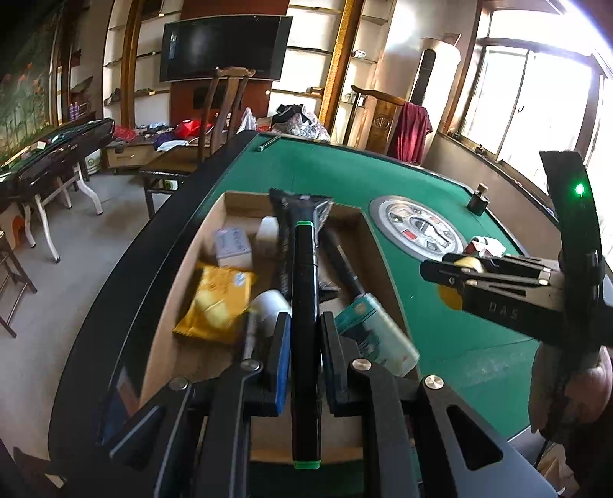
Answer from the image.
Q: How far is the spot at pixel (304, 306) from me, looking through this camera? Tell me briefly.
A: Estimated at 4.7 inches.
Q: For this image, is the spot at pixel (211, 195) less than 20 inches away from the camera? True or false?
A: true
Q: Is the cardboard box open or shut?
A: Open
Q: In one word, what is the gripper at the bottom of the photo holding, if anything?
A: Nothing
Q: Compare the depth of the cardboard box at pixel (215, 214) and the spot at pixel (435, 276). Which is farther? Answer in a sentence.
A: The cardboard box at pixel (215, 214) is more distant.
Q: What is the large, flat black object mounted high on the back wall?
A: It is a television.
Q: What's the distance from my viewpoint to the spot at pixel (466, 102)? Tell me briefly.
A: 56.1 inches, roughly.
